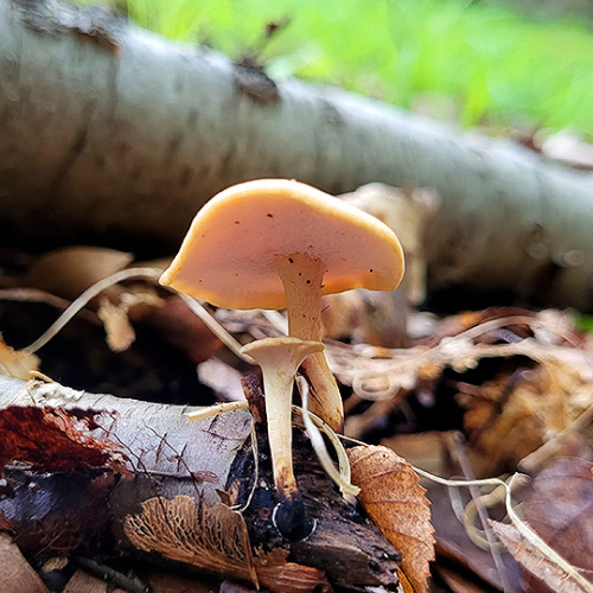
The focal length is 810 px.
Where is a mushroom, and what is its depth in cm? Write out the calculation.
Position in the image: (286, 262)
Opposite edges: (193, 220), (393, 288)
Span in pixels = sqrt((393 - 193)^2 + (288 - 220)^2) = 211 px
Real span ≈ 2.9 cm
Depth = focal length * real span / span in pixels = 810 * 2.9 / 211 = 11.1 cm
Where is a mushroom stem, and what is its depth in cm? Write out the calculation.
Position in the image: (310, 329)
Opposite edges: (293, 255), (336, 431)
Span in pixels = sqrt((336 - 293)^2 + (431 - 255)^2) = 181 px
Real span ≈ 2.5 cm
Depth = focal length * real span / span in pixels = 810 * 2.5 / 181 = 11.2 cm
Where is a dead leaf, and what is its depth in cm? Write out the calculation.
Position in the image: (515, 415)
Opposite edges: (470, 456), (568, 369)
Span in pixels = sqrt((568 - 470)^2 + (456 - 369)^2) = 131 px
Real span ≈ 2.5 cm
Depth = focal length * real span / span in pixels = 810 * 2.5 / 131 = 15.5 cm
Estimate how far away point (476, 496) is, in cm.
13.6
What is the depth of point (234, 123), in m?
0.191
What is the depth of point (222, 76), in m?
0.194
